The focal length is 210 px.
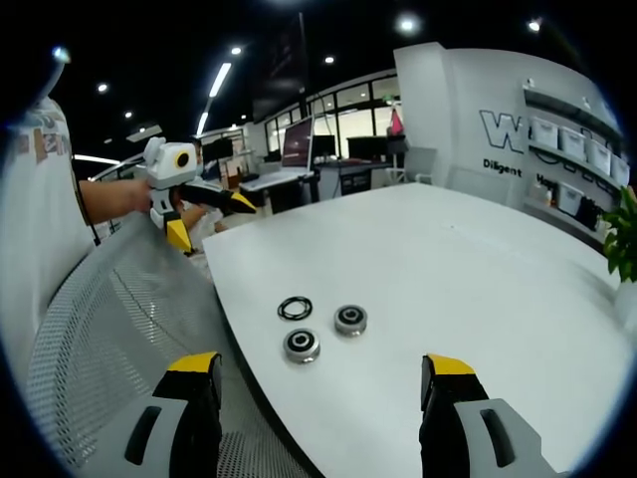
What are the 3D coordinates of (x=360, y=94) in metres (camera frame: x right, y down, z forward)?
(0.705, -2.824, 2.919)

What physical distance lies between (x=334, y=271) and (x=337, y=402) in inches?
9.47

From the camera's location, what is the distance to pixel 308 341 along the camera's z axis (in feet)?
0.736

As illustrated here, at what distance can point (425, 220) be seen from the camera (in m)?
0.579

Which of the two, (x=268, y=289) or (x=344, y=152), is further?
(x=344, y=152)

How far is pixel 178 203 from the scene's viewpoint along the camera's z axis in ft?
0.949

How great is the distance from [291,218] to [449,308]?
0.527m

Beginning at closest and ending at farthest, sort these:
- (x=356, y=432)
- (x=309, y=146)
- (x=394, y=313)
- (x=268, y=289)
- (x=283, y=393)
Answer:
(x=356, y=432) → (x=283, y=393) → (x=394, y=313) → (x=268, y=289) → (x=309, y=146)

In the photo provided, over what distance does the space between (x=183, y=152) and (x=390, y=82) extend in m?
3.617

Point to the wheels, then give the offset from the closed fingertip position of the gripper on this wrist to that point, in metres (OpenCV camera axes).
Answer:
(302, 345), offset (-0.025, 0.041, 0.094)

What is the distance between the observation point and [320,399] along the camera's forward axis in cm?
17.5

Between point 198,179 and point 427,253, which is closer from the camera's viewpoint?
point 198,179

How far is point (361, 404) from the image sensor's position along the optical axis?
0.543 ft

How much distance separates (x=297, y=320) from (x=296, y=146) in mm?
793

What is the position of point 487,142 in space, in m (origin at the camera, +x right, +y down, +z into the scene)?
(1.838, -1.220, 1.545)

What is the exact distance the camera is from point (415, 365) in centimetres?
19.6

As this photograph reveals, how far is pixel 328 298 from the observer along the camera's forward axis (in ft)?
1.040

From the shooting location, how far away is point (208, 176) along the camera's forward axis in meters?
3.033
